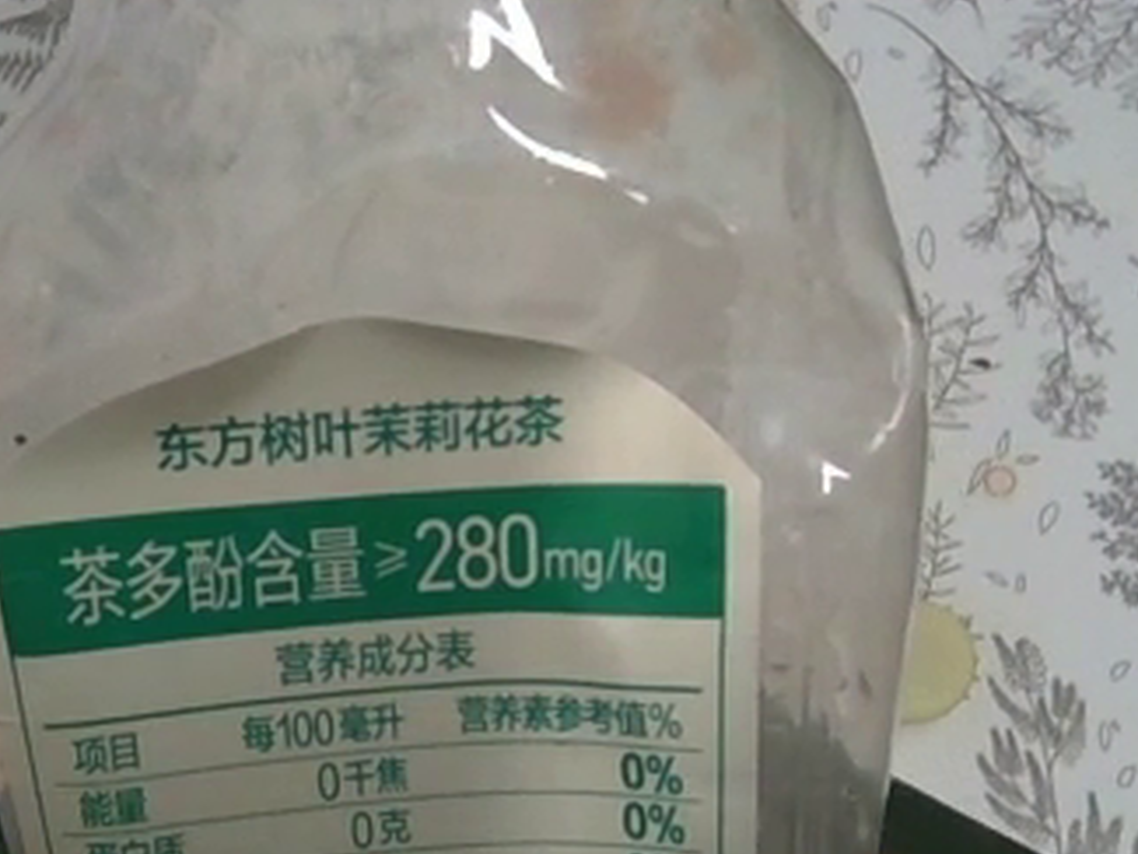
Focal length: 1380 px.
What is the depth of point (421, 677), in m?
0.075
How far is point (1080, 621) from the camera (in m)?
0.332
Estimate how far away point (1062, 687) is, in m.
0.330
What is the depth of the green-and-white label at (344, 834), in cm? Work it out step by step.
Real size ≈ 4.2 cm
Edge pixels: (22, 834), (754, 834)
Size in the image = 754 - 22 = 732 px
Distance = focal length × real size / size in the image = 1380 × 4.2 / 732 = 7.9 cm
